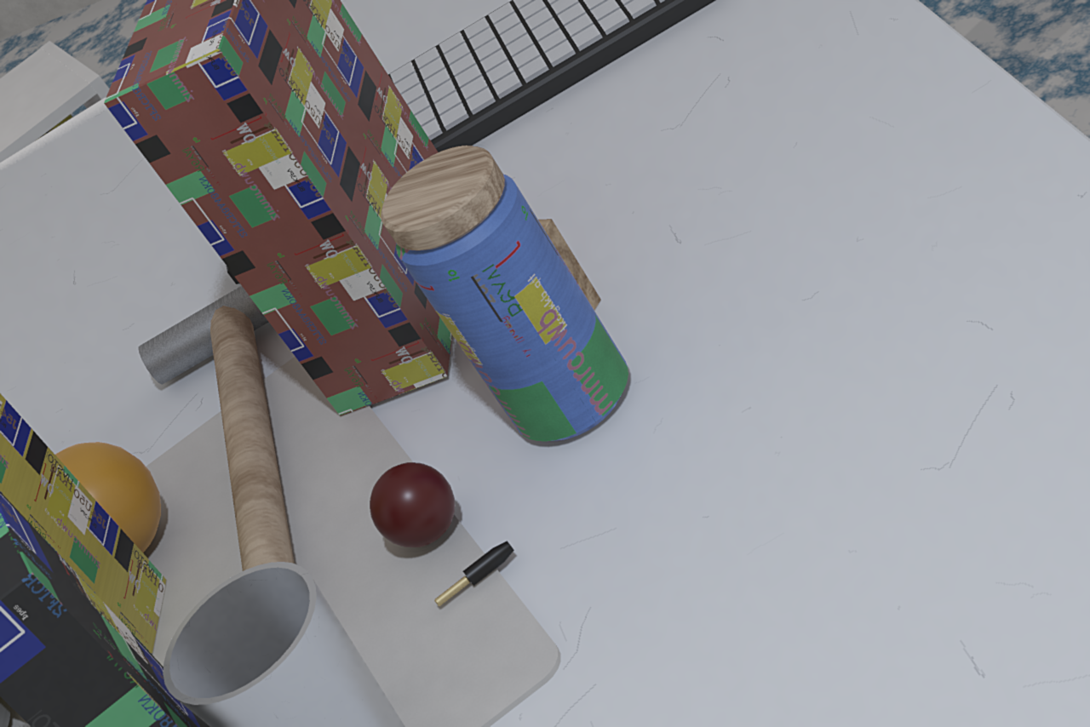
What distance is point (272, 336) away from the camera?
3.640ft

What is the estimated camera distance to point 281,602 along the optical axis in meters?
0.772

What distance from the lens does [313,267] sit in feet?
3.092

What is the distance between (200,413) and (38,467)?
19.1cm

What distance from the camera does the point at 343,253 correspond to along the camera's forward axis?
0.936 metres

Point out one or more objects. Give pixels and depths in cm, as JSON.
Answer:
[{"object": "plug", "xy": [479, 570], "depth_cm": 84.6}, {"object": "jar", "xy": [505, 294], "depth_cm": 84.4}]

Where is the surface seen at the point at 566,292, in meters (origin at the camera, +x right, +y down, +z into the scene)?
(0.010, -0.033, 0.866)

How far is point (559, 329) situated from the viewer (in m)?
0.863

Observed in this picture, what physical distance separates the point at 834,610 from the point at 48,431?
0.592 meters

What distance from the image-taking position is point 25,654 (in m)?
0.694

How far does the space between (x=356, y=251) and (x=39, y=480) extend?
0.188 m

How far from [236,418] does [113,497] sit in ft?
0.263

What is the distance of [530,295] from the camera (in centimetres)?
85.0

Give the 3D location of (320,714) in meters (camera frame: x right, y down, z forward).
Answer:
(-0.087, 0.136, 0.733)

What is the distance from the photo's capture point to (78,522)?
2.997 feet

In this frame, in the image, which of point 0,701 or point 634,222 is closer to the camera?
point 0,701

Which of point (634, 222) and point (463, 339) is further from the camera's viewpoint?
point (634, 222)

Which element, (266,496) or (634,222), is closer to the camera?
(266,496)
